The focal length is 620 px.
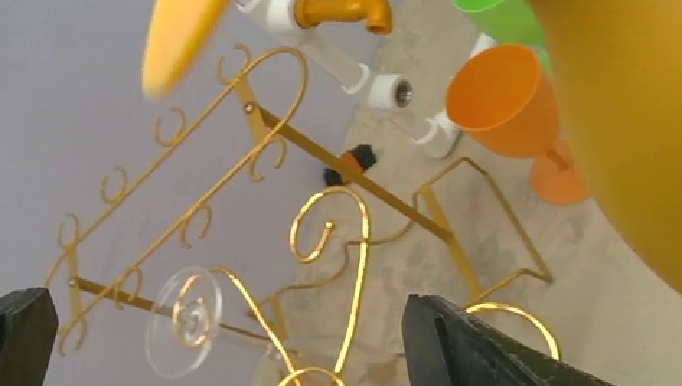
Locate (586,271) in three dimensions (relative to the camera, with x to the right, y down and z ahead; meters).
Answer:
(0.220, 0.072, 0.596)

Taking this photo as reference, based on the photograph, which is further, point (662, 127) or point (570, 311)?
point (570, 311)

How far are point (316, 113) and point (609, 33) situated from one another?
0.74m

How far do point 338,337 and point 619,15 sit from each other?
66.4 cm

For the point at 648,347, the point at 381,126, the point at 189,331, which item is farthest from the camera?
the point at 381,126

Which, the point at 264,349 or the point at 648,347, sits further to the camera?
the point at 264,349

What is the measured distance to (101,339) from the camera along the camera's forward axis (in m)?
0.65

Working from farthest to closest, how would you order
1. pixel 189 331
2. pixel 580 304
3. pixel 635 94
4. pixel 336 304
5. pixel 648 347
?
pixel 336 304
pixel 580 304
pixel 648 347
pixel 189 331
pixel 635 94

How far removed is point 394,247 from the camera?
743 millimetres

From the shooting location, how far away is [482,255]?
0.67 m

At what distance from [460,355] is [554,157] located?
1.813ft

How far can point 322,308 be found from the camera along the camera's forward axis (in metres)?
0.77

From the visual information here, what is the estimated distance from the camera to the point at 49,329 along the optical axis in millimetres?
137

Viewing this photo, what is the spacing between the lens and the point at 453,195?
724 millimetres

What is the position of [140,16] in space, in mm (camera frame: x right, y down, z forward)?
(-217, -191, 648)

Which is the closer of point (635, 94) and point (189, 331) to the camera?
point (635, 94)

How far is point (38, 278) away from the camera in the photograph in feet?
1.94

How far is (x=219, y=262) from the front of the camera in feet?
2.46

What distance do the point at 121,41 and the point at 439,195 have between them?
15.51 inches

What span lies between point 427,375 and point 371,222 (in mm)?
645

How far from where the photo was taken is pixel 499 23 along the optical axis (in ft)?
1.98

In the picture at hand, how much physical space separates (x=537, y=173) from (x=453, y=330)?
1.885ft

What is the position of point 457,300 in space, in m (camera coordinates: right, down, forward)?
(0.118, 0.112, 0.664)
